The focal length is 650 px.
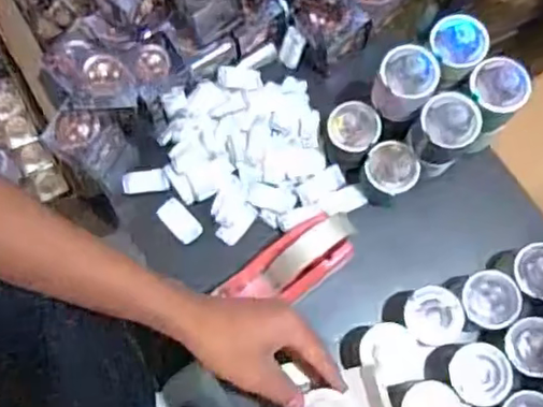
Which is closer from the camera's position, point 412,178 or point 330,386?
point 330,386

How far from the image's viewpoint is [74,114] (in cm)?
67.8

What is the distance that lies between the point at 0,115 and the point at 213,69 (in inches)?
26.04

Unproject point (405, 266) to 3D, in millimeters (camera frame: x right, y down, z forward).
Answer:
(152, 72, 743)

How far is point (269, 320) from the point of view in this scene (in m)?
0.53

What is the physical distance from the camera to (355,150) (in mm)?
690

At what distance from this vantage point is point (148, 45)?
2.320 feet

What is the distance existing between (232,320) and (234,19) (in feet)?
1.11

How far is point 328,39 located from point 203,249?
10.80 inches

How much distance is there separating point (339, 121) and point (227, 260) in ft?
0.65

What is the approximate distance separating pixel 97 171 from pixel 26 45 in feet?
2.77

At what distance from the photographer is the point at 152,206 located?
0.73m

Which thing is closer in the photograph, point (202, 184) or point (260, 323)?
point (260, 323)

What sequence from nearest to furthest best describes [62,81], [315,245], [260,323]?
[260,323] → [315,245] → [62,81]

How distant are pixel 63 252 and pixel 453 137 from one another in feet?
1.20

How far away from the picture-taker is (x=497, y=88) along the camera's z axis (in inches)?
24.77

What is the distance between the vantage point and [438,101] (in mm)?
624

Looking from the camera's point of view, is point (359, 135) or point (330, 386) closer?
point (330, 386)

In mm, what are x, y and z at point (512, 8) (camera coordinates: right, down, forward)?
(460, -375, 1258)

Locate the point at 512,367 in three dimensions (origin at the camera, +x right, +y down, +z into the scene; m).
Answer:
(0.230, 0.157, 0.632)

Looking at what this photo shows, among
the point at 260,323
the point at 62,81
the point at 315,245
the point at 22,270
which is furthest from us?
the point at 62,81

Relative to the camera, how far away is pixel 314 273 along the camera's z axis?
64.5 centimetres

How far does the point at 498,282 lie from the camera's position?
2.123 feet
